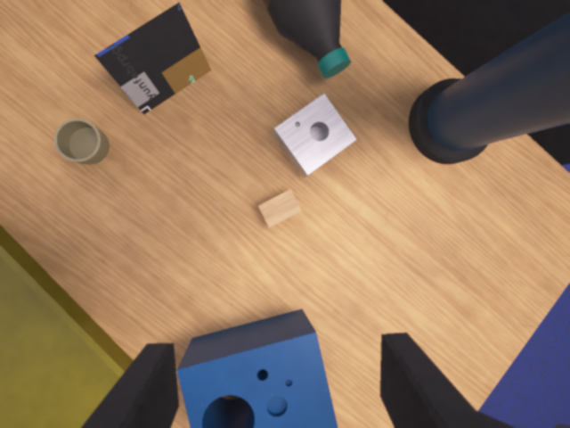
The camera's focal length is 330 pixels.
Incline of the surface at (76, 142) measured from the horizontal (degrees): 0
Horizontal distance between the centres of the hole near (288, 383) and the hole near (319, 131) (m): 0.226
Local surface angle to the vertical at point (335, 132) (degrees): 90
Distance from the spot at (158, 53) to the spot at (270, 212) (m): 0.177
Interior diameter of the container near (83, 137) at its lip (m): 0.036
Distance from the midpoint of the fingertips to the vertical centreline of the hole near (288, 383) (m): 0.090
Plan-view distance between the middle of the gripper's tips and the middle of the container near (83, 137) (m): 0.207
